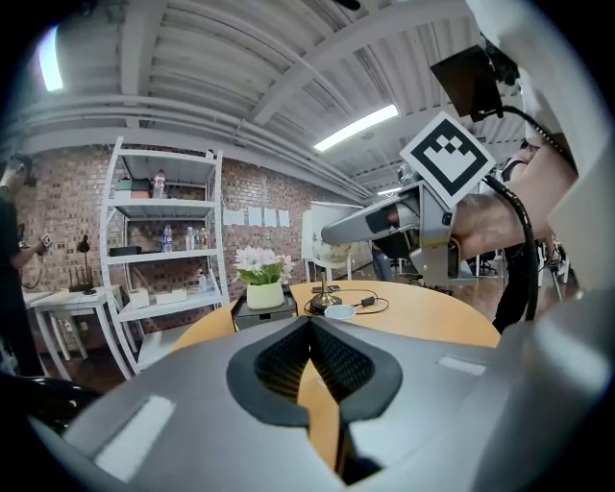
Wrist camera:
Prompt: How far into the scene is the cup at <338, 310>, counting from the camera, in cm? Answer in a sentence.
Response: The depth is 35 cm.

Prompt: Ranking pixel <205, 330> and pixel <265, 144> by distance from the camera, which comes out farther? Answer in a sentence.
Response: Pixel <265, 144> is more distant.

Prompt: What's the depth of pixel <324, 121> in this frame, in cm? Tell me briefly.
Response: 187 cm or so.

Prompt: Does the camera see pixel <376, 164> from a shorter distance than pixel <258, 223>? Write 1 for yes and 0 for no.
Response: 0

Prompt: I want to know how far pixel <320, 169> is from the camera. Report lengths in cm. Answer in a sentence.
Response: The depth is 266 cm.

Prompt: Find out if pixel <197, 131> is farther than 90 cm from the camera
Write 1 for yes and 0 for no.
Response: 1

